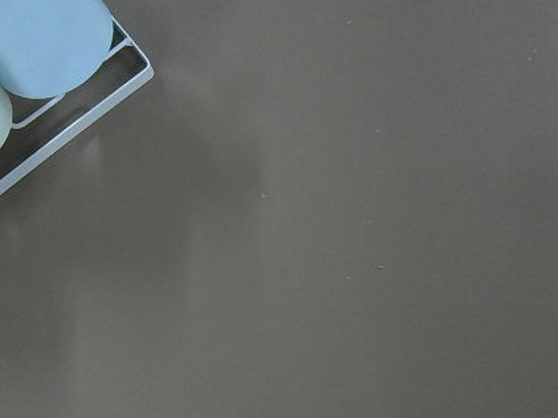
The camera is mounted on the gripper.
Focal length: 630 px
Q: How far is the spot at pixel column 239, row 194 from where the picture was taken?
A: 42.2 centimetres.
Q: Distance of the spot at pixel column 403, row 292 from the lens?
A: 40.5 centimetres.
Q: camera to the spot at pixel column 75, row 407 distance pls
A: 39.2 centimetres.
Q: Determine the distance from the spot at pixel column 211, row 158 to the spot at pixel column 403, row 292.
A: 15.5 centimetres.
